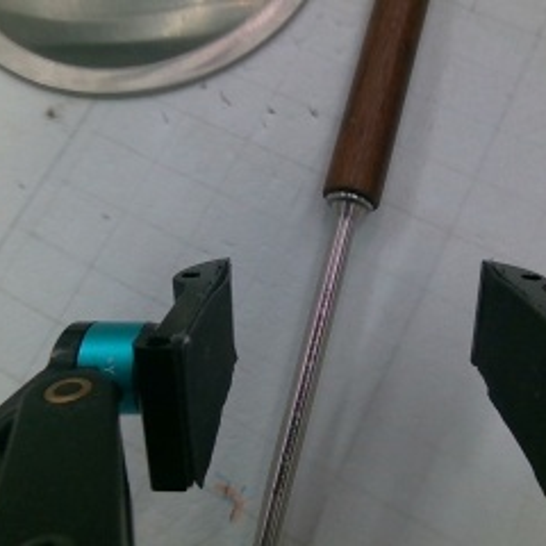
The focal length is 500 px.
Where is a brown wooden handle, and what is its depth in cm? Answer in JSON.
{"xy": [383, 73], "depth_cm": 15.0}
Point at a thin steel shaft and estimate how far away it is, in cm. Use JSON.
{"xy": [351, 208], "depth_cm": 14.8}
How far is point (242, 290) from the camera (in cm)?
15.1
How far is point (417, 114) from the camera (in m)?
0.163
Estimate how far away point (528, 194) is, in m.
0.155
